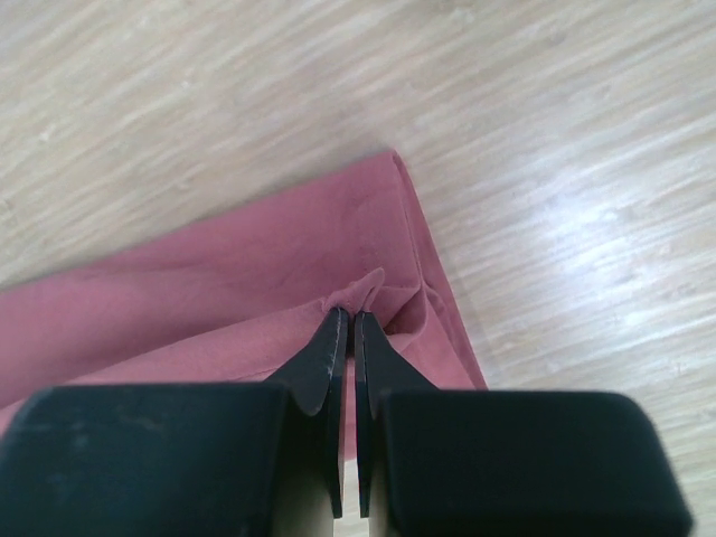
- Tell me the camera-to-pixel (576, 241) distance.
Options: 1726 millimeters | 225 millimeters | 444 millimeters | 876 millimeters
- 225 millimeters
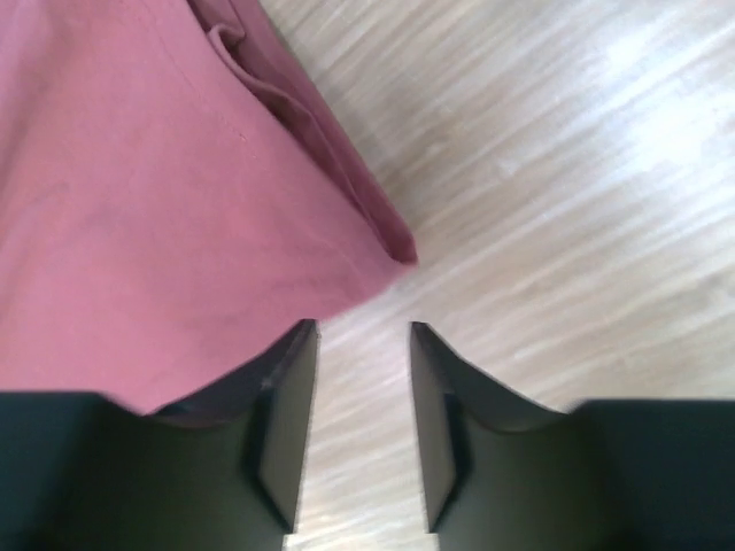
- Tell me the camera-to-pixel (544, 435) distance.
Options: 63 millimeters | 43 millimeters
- 43 millimeters
